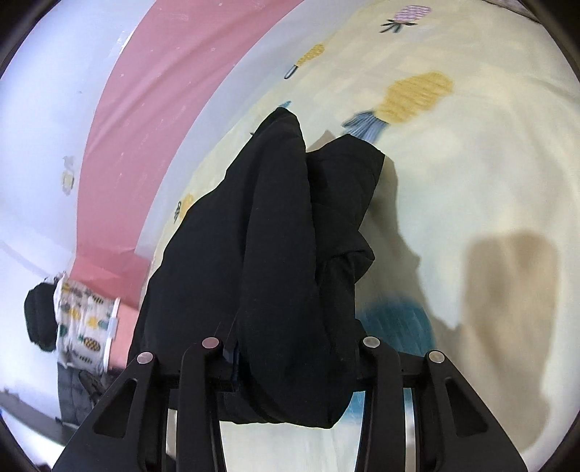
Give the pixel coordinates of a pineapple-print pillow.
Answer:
(83, 319)

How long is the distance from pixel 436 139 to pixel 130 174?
109.5 centimetres

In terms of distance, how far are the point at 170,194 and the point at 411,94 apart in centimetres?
101.1

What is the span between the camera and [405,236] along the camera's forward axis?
162 mm

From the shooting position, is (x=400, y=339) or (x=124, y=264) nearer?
(x=400, y=339)

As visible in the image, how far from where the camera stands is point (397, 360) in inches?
2.42

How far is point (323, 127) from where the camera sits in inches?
13.27

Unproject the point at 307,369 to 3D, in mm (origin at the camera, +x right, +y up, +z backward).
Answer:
(7, -44, -69)

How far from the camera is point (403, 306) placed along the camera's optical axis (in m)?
0.142

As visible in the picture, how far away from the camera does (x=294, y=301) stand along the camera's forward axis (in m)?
0.078

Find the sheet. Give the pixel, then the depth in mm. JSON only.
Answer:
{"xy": [471, 163], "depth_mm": 130}

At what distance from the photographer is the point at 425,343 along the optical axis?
116 millimetres

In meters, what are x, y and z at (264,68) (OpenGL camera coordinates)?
(-0.085, 0.619, -0.611)

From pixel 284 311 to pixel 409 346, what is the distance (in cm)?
10.7

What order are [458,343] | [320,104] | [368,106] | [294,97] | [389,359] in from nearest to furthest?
1. [389,359]
2. [458,343]
3. [368,106]
4. [320,104]
5. [294,97]

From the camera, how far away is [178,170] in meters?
0.848

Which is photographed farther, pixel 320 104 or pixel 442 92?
pixel 320 104

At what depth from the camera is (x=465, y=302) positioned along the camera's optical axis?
10.6 cm

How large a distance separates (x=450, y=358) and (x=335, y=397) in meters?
0.093
